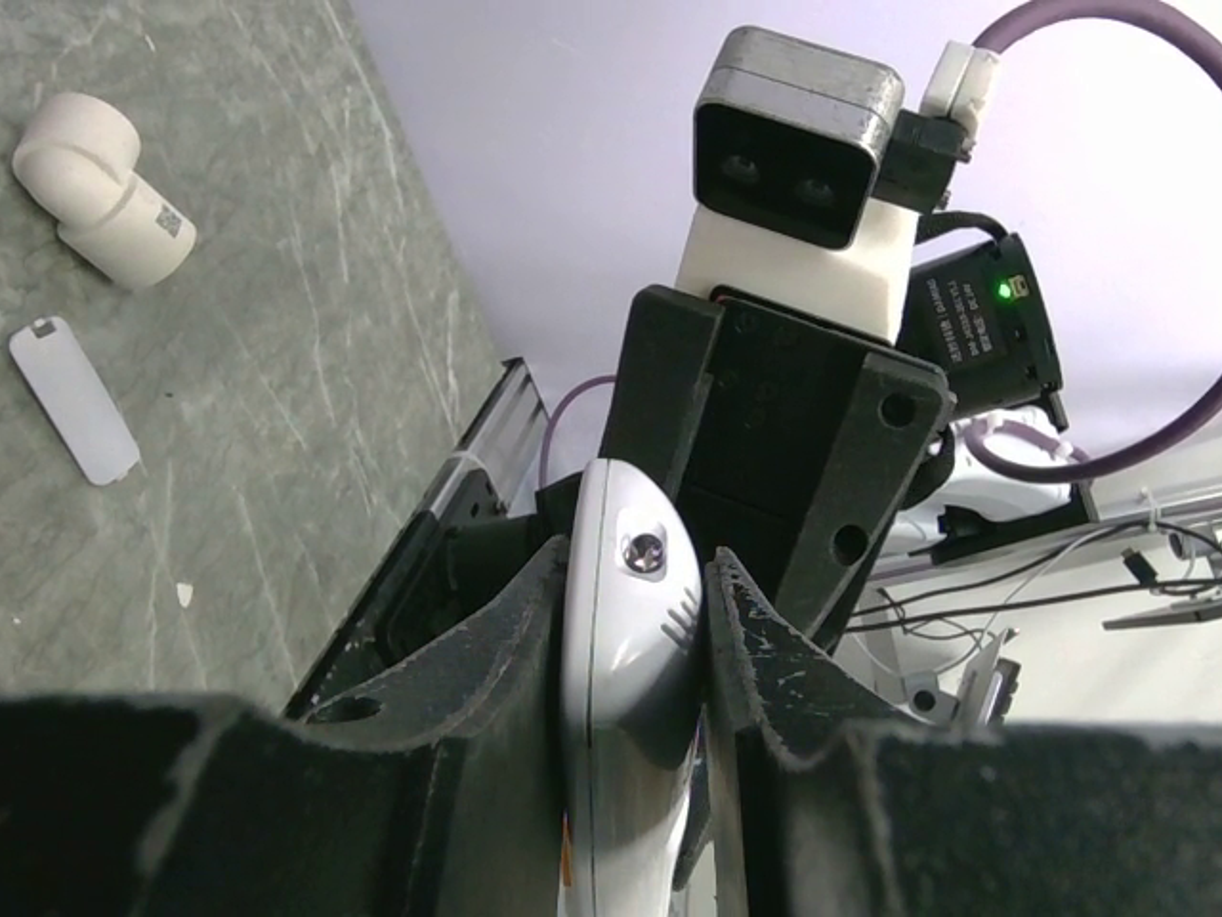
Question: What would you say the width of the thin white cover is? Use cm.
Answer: 2.3 cm

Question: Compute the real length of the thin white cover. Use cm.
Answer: 6.2 cm

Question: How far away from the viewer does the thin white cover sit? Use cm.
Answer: 29.9 cm

